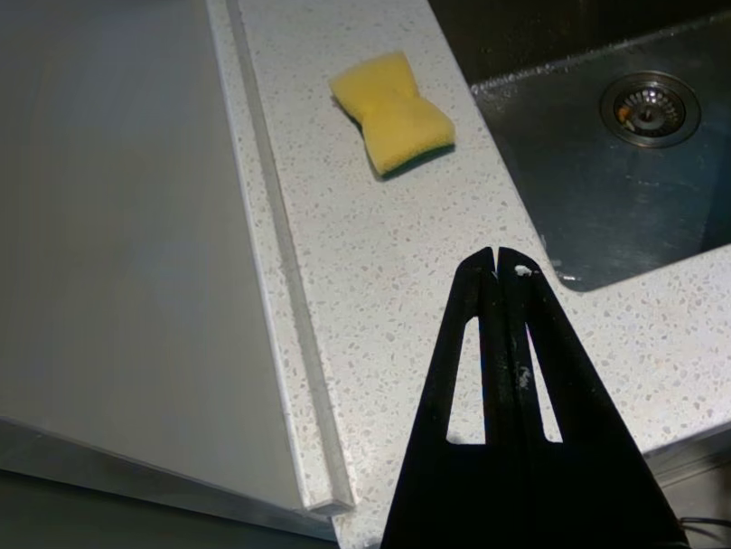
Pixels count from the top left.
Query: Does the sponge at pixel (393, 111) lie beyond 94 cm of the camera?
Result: no
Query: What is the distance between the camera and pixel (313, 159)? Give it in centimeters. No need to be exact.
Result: 44 cm
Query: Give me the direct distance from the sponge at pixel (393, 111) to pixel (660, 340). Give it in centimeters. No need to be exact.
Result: 23 cm
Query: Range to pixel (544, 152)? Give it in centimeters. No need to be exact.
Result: 66 cm
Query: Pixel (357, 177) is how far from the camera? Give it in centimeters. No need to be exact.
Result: 42 cm
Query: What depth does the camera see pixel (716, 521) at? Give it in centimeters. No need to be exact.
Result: 97 cm
